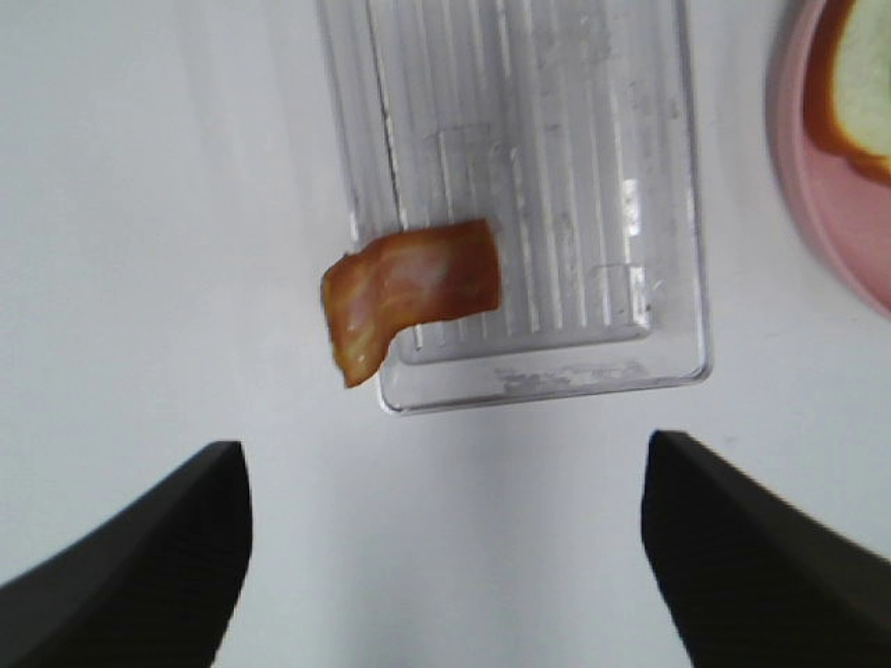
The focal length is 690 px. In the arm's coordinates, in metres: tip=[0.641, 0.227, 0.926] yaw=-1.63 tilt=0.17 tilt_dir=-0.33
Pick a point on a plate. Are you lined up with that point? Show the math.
Plate: pixel (840, 208)
Where the gripper would land: (415, 294)
Gap right in the image ≈ 0.187 m
Gap up in the image ≈ 0.040 m
Image right, in the arm's axes = (cos(yaw), sin(yaw)) = (cos(-1.63), sin(-1.63)) = (-0.059, -0.998)
Image up, in the arm's axes = (-sin(yaw), cos(yaw)) = (0.998, -0.059)
Move = gap right × image right + gap up × image up = 0.187 × (-0.059, -0.998) + 0.040 × (0.998, -0.059) = (0.029, -0.189) m
Goal = tip + move = (0.641, 0.227) + (0.029, -0.189) = (0.670, 0.038) m
Length of the move = √(0.029² + (-0.189)²) = 0.191 m
Lined up (within 0.02 m)? 0.191 ≥ 0.02, so no
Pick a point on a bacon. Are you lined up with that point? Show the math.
Bacon: pixel (432, 274)
Where the gripper would land: (415, 294)
Gap right in the image ≈ 0.008 m
Gap up in the image ≈ 0.008 m
Image right, in the arm's axes = (cos(yaw), sin(yaw)) = (cos(-1.63), sin(-1.63)) = (-0.059, -0.998)
Image up, in the arm's axes = (-sin(yaw), cos(yaw)) = (0.998, -0.059)
Move = gap right × image right + gap up × image up = 0.008 × (-0.059, -0.998) + 0.008 × (0.998, -0.059) = (0.008, -0.008) m
Goal = tip + move = (0.641, 0.227) + (0.008, -0.008) = (0.649, 0.219) m
Length of the move = √(0.008² + (-0.008)²) = 0.011 m
Lined up (within 0.02 m)? 0.011 < 0.02, so yes
